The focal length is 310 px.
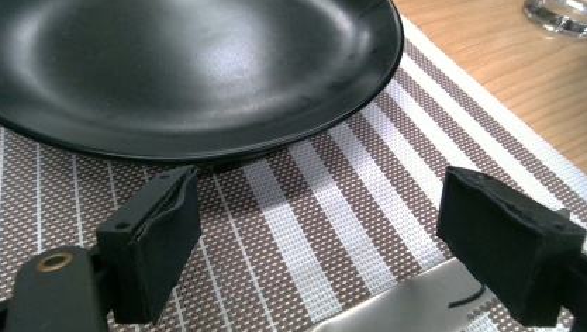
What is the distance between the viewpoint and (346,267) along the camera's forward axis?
0.361 ft

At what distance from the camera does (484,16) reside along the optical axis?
0.762 ft

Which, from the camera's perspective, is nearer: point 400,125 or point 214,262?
point 214,262

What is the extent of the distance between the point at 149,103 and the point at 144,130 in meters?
0.020

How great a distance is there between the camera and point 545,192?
13.9 cm

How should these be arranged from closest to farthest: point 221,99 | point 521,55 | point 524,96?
point 221,99
point 524,96
point 521,55

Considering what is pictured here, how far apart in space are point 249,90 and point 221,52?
0.114ft

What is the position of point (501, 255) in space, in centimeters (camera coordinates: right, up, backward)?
(4.8, -2.1, -7.0)

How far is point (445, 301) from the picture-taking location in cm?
10.6

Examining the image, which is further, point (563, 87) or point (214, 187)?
point (563, 87)

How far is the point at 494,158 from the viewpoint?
148 millimetres

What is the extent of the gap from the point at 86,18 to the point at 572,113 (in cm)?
27.9

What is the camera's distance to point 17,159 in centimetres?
12.3

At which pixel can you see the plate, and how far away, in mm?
(190, 68), 156 mm

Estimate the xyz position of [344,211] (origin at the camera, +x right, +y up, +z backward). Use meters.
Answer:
(0.020, -0.018, -0.123)

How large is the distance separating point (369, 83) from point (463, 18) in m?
0.154

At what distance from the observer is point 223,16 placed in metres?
0.187

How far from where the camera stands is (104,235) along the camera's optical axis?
5.9cm

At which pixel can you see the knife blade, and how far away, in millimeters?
(389, 307), 103 millimeters
